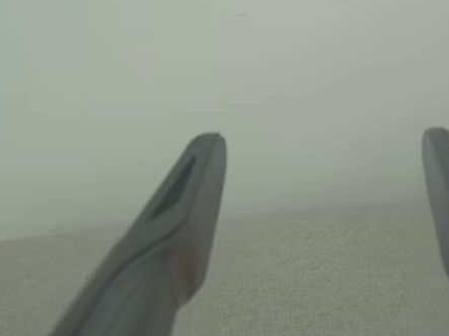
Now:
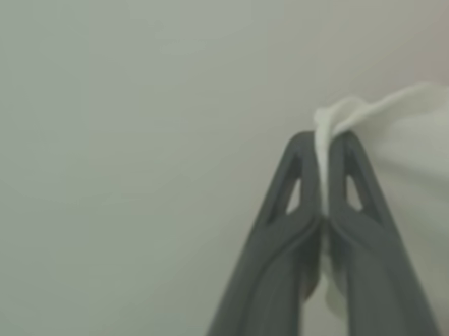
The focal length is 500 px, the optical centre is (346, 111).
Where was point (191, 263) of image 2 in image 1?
[180, 80]
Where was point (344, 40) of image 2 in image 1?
out of view
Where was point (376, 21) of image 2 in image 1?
out of view
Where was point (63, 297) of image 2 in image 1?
[100, 77]
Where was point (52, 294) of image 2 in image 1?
[94, 73]
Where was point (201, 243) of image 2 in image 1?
[189, 69]
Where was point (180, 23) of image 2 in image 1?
out of view
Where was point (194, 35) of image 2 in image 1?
out of view
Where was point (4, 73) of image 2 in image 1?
out of view
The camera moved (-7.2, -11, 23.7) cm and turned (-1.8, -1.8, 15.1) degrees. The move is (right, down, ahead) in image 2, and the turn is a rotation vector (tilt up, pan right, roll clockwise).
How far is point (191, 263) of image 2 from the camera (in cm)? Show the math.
Match in image 1: (180, 80)
Lens distortion: small
Corrected for the turn = (180, 80) rotated by (1.8, 1.8, -15.1) degrees = (193, 107)
Parallax in y = 107 - 263 = -156 px
Pixels from centre = 107 - 111 = -4 px
Depth = (focal length · move down - pixels from centre · move ahead) / parallax = (500 · (-11) - (-4) · 23.7) / (-156) = (-5500 - (-94.8)) / (-156) = -5405.2 / (-156) = 34.6 cm
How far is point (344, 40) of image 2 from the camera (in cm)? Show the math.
Match in image 1: out of view, so can't triangulate
Depth ≈ 31.4 cm
